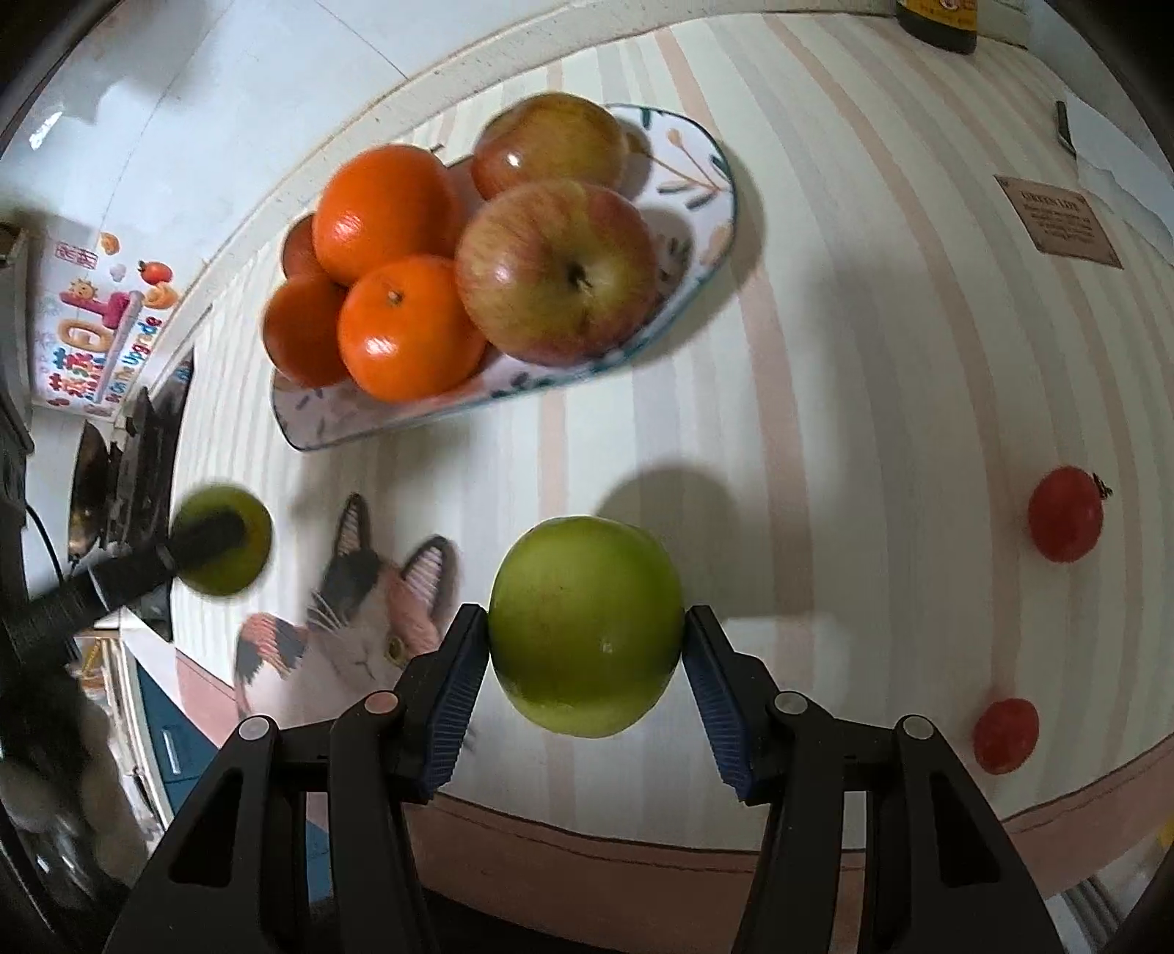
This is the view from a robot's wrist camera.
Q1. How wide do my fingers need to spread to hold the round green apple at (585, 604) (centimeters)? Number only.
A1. 4.8

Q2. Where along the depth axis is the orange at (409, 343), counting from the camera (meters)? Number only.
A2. 0.150

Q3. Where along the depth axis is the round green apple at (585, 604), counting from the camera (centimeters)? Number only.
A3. 9.9

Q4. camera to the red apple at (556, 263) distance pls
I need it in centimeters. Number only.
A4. 11.5

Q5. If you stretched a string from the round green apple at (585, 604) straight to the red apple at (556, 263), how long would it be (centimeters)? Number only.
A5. 9.1

